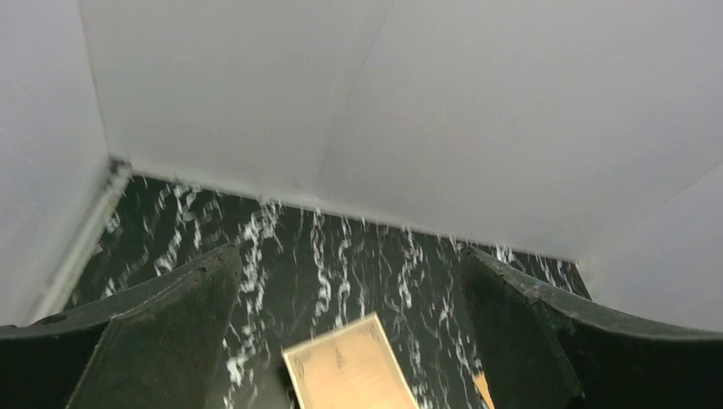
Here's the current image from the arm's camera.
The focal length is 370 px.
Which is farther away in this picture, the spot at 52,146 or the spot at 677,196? spot at 677,196
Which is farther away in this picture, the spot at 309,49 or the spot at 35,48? spot at 309,49
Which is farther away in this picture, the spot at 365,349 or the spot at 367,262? spot at 367,262
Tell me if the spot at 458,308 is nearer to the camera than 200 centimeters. Yes.
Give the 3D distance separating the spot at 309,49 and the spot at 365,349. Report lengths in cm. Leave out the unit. 51.0
